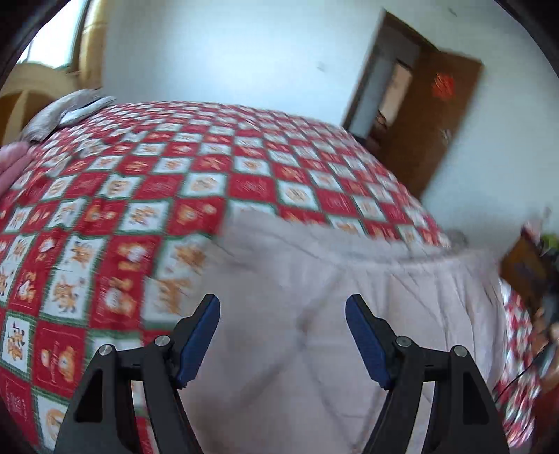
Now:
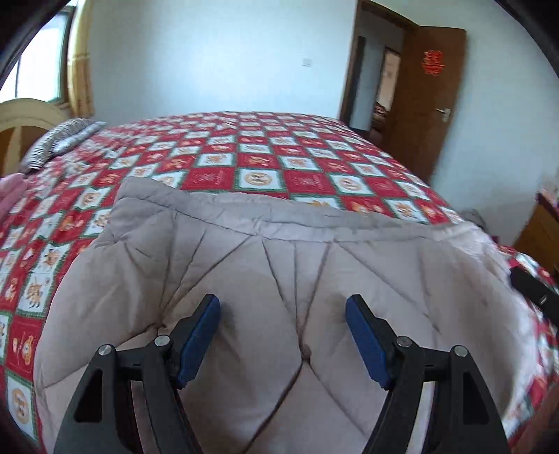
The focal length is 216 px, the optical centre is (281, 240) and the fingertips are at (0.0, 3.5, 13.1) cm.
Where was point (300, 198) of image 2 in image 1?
[334, 219]
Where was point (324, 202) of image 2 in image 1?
[353, 225]
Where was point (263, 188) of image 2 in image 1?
[303, 205]
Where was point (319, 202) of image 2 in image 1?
[349, 225]
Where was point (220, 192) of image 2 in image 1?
[270, 207]
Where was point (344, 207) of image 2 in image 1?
[367, 231]
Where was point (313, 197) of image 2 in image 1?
[343, 219]
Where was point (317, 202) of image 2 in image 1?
[348, 225]
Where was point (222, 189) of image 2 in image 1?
[269, 201]
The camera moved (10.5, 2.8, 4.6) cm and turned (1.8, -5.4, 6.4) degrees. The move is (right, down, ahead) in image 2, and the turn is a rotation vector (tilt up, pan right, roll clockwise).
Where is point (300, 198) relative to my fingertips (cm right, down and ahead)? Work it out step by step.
In image 1: (334, 219)
Lens distortion: small
With the camera's turn undone = (334, 219) rotated by (-1.8, 5.4, -6.4) degrees = (354, 218)
Shift in x = 354 - 300 = 54 px
Pixels from centre = 354 - 281 = 73 px
Depth = (focal length · move right - pixels from centre · move ahead) / shift = (216 · 10.5 - 73 · 4.6) / 54 = (2268 - 335.8) / 54 = 1932.2 / 54 = 35.8 cm
Right of the camera = (x - centre x) · depth / focal length = (300 - 281) · 35.8 / 216 = 3.1 cm
Down from the camera = (y - centre y) · depth / focal length = (198 - 240) · 35.8 / 216 = -7.0 cm
From the fingertips = (right, down, depth) - fingertips = (3.1, -7.0, 35.8) - (0.0, 3.5, 13.1) = (3.1, -10.5, 22.7) cm
Between the fingers? no
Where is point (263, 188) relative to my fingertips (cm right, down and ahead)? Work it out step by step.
In image 1: (303, 205)
Lens distortion: small
With the camera's turn undone = (303, 205) rotated by (-1.8, 5.4, -6.4) degrees = (320, 208)
Shift in x = 320 - 263 = 57 px
Pixels from centre = 320 - 281 = 39 px
Depth = (focal length · move right - pixels from centre · move ahead) / shift = (216 · 10.5 - 39 · 4.6) / 57 = (2268 - 179.4) / 57 = 2088.6 / 57 = 36.6 cm
Right of the camera ≈ -3.2 cm
Down from the camera ≈ -9.1 cm
From the fingertips = (right, down, depth) - fingertips = (-3.2, -9.1, 36.6) - (0.0, 3.5, 13.1) = (-3.2, -12.6, 23.5) cm
Between the fingers? no
